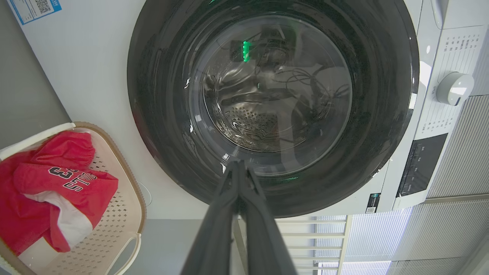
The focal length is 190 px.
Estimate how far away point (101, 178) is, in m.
0.319
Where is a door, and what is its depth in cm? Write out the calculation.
Location: (153, 115)
Endpoints: (131, 109), (412, 109)
Size in pixels = 412 − 131 = 281 px
Real size ≈ 44.9 cm
Depth = focal length × real size / size in pixels = 190 × 44.9 / 281 = 30.4 cm
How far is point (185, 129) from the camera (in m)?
0.348
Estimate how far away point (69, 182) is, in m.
0.269
